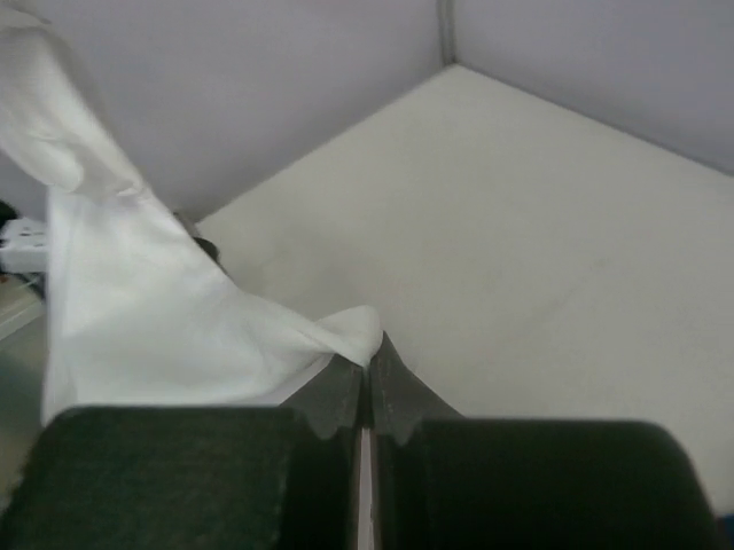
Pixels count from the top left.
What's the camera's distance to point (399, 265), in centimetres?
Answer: I'd say 68.7 cm.
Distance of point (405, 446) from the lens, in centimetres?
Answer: Roughly 4.3 cm from the viewpoint.
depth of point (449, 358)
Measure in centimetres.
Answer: The camera is 58.3 cm from point (449, 358).
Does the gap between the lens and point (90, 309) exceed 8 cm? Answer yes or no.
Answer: yes
